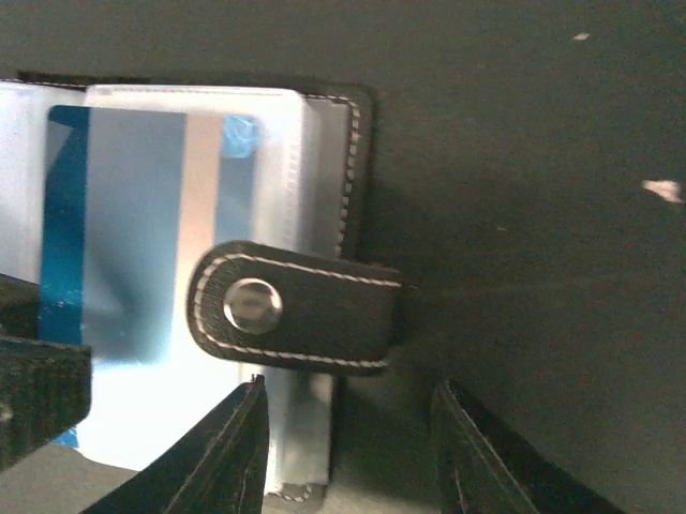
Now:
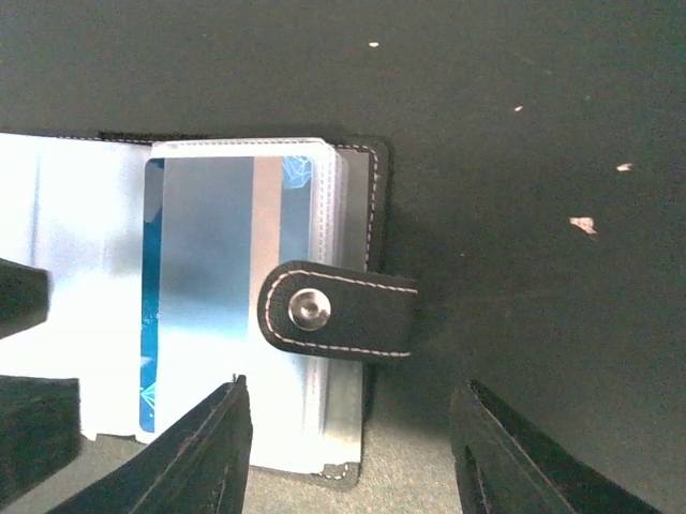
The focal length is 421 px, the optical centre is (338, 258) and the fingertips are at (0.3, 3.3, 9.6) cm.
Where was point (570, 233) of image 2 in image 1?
[640, 202]
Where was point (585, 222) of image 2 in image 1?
[667, 187]
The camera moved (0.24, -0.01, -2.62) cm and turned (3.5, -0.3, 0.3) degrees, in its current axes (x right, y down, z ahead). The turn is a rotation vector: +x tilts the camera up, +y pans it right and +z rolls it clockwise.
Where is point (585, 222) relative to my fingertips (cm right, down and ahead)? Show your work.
Match in image 1: (667, 187)
Lens distortion: small
Without the rotation = (667, 187) rotated by (-3.5, 0.3, -0.3) degrees = (667, 211)
Shift in x = 667 − 585 = 82 px
Pixels from centre = 667 − 338 = 329 px
Depth = (focal length × move right − pixels from centre × move ahead) / shift = (421 × 0.24 − 329 × (-2.62)) / 82 = (101.04 − (-861.98)) / 82 = 963.02 / 82 = 11.7 cm
Right of the camera = (x − centre x) × depth / focal length = (585 − 338) × 11.7 / 421 = 6.9 cm
Down from the camera = (y − centre y) × depth / focal length = (222 − 258) × 11.7 / 421 = -1.0 cm
Offset = (right, down, depth) − fingertips = (6.9, -1.0, 11.7) − (0.3, 3.3, 9.6) = (6.6, -4.3, 2.1) cm
Would closing now pinch that exact spot? no
